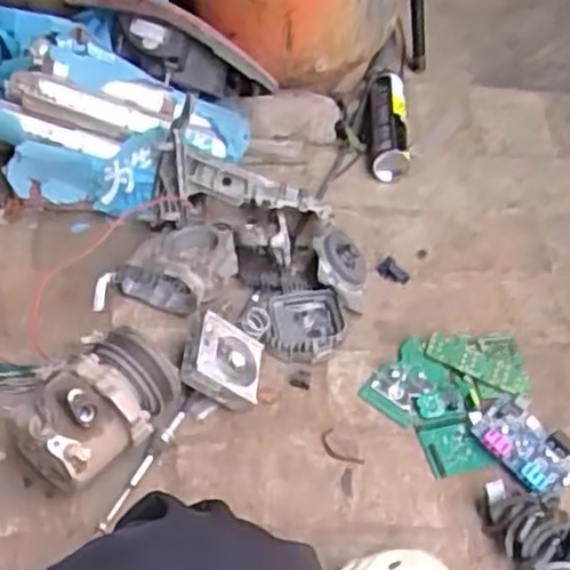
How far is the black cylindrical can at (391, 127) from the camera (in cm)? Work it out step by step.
Endpoints: (383, 73), (390, 182)
Physical size ≈ 15.5 cm
Size in the image = √((390 - 383)² + (182 - 73)²) = 109 px
Focal length ≈ 790 px
Depth = focal length × physical size / size in the image = 790 × 15.5 / 109 = 112.3 cm
